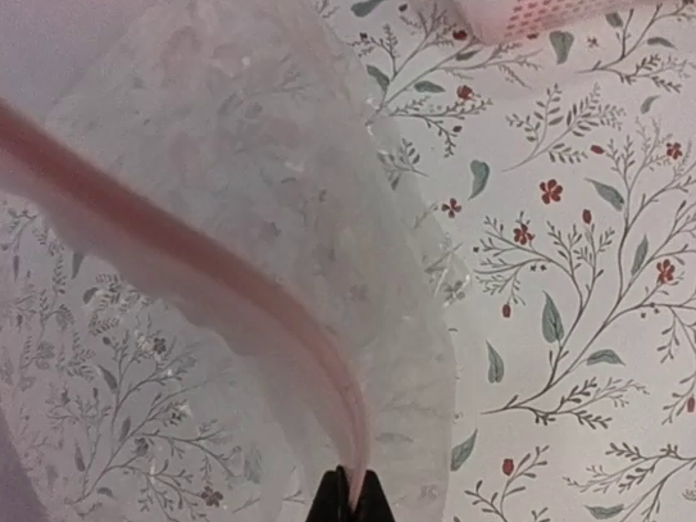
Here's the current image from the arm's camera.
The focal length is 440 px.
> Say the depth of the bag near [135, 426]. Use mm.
Approximately 320mm.
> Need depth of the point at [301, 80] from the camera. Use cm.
32.6cm from the camera.
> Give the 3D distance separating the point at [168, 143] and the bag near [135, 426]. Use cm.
24.4cm
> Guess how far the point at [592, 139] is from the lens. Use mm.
Roughly 261mm from the viewpoint.
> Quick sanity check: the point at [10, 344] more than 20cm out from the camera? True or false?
True.
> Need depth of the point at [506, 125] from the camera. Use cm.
I'd estimate 27.9cm.
